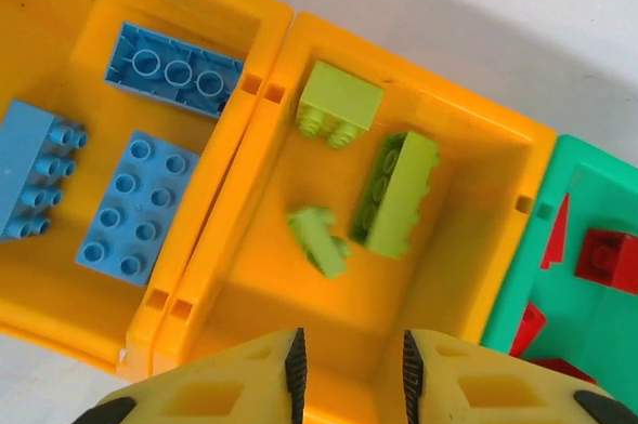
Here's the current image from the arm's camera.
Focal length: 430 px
[request] Suppose a robot labels objects in order along a horizontal pass, and the lime green lego near (338, 105) gets an earlier label than the light blue brick near (121, 246). Did it start at the left or right?
(A) left
(B) right
[reply] B
[request] On a round trip from its current spot to the blue lego near (155, 65) and back, does the gripper's return leg head left in the camera view?
(A) no
(B) yes
[reply] A
[request] If the blue lego near (155, 65) were pushed directly away from the lime green lego near (338, 105), would it move to the right or left in the image?
(A) left
(B) right
[reply] A
[request] Pushing the light blue brick near (121, 246) from its left side in the image, would it travel toward the edge or the middle of the photo?
(A) the middle
(B) the edge
[reply] A
